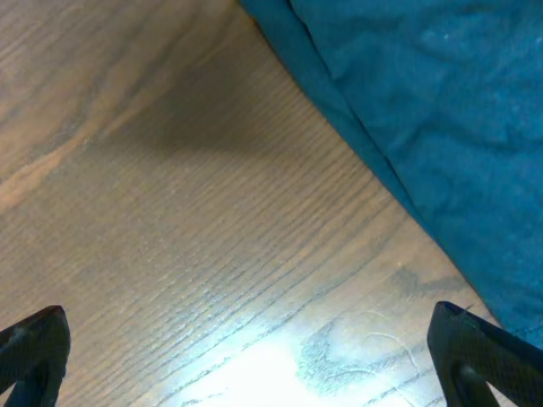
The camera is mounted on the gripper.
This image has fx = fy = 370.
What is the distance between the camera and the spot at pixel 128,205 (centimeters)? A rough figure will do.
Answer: Maybe 23 centimeters.
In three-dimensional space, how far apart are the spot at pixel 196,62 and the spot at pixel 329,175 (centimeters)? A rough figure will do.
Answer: Roughly 11 centimeters.
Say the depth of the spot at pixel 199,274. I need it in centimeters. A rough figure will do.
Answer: 23 centimeters.
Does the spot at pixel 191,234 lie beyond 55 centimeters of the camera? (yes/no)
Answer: No.
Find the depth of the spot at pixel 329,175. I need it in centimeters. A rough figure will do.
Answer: Close to 23 centimeters.
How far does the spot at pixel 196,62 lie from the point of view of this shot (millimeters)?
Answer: Approximately 233 millimeters.
